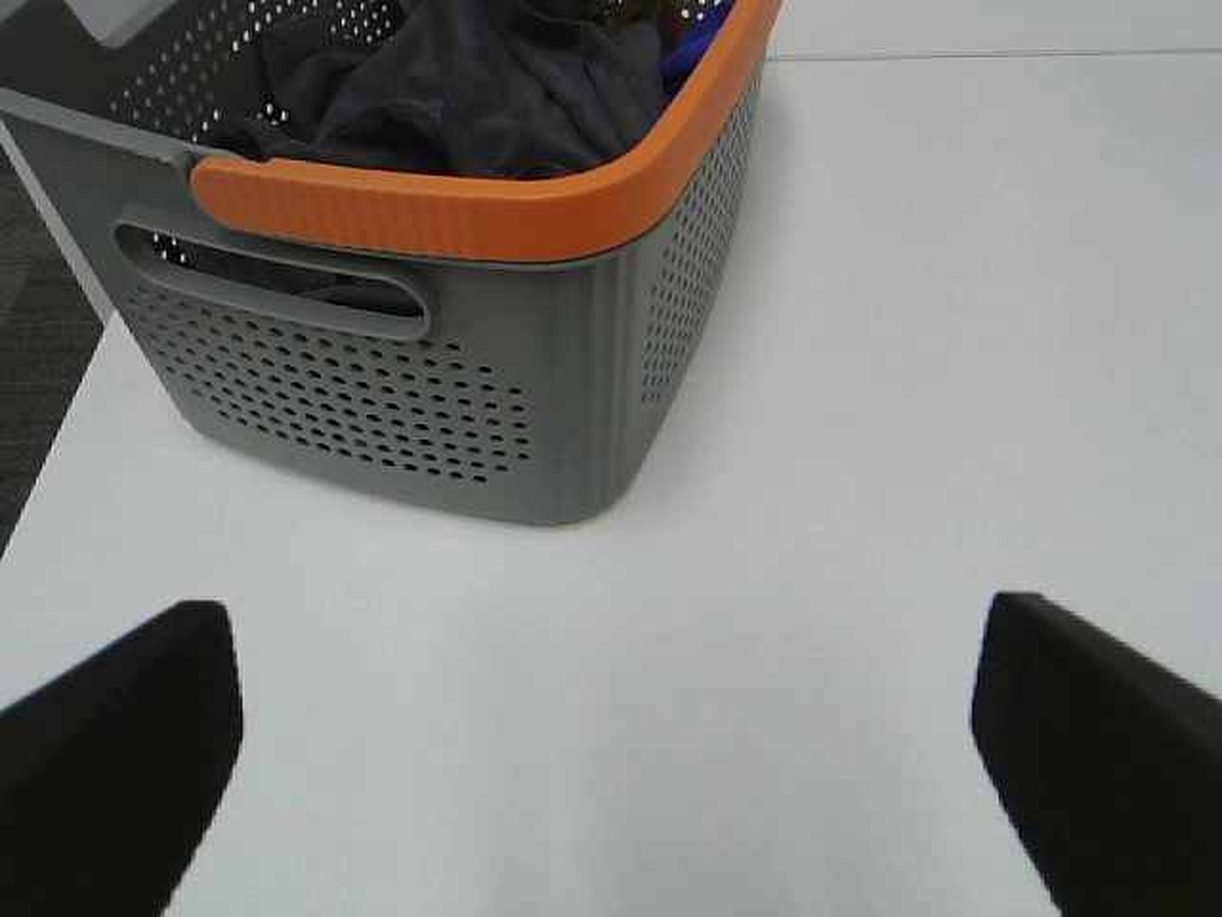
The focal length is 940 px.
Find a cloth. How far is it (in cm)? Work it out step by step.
Location: (485, 86)
Opposite edges: (270, 88), (661, 88)
Size in pixels = 661 - 270 = 391 px
Real size ≈ 20.9 cm
Depth = focal length * real size / size in pixels = 940 * 20.9 / 391 = 50.2 cm
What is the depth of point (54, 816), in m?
0.083
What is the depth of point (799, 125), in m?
0.638
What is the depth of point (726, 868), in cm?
33.4
